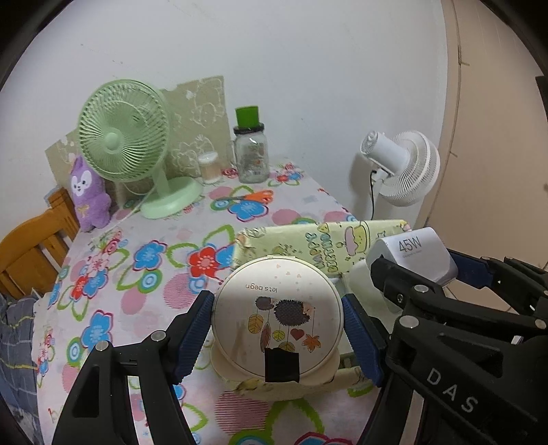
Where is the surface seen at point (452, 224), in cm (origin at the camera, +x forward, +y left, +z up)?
(85.6, -97.2, 8.0)

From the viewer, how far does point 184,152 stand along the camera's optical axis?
1.709 feet

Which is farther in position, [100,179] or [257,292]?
[100,179]

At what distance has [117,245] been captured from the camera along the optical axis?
371 mm

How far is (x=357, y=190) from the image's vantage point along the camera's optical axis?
849mm

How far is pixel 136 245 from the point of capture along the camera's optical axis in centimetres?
36.5

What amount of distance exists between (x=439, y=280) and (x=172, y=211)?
483 millimetres

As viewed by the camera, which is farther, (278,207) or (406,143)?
(406,143)

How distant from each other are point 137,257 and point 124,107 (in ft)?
0.910

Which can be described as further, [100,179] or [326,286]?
[100,179]

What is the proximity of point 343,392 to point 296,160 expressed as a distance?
25.74 inches

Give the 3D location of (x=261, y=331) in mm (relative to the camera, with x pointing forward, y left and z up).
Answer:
(103, 8, -49)

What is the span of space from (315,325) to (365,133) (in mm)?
800

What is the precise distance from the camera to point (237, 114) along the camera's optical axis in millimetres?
403

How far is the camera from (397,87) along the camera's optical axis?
57.5 centimetres

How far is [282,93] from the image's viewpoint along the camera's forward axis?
19.96 inches

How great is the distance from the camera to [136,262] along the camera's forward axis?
329 mm

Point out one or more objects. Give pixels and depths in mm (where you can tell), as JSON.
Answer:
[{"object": "green desk fan", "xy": [124, 137], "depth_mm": 262}, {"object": "glass jar", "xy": [251, 154]}, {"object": "round cream case", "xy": [277, 315], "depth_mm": 108}, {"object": "purple plush toy", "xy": [87, 194]}, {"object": "floral tablecloth", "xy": [144, 308], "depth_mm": 259}]
